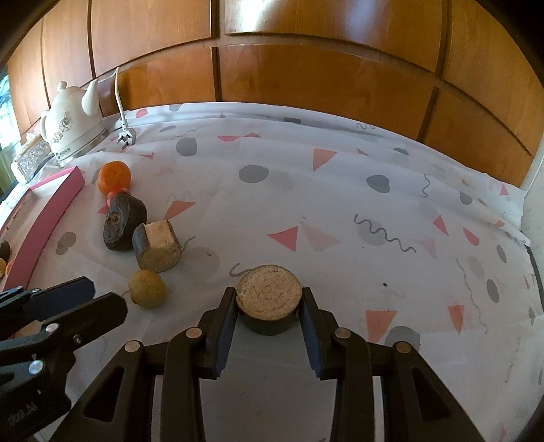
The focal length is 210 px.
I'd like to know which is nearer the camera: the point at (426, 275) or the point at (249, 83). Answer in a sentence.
The nearer one is the point at (426, 275).
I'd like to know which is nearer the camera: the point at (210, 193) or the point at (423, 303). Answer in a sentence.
The nearer one is the point at (423, 303).
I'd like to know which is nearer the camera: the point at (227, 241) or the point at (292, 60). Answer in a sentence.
The nearer one is the point at (227, 241).
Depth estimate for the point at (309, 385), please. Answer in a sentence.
That's 9.4 cm.
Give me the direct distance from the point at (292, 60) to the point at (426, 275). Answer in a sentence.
The distance is about 35.1 cm.
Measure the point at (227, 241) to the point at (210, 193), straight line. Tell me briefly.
Just about 6.1 cm.
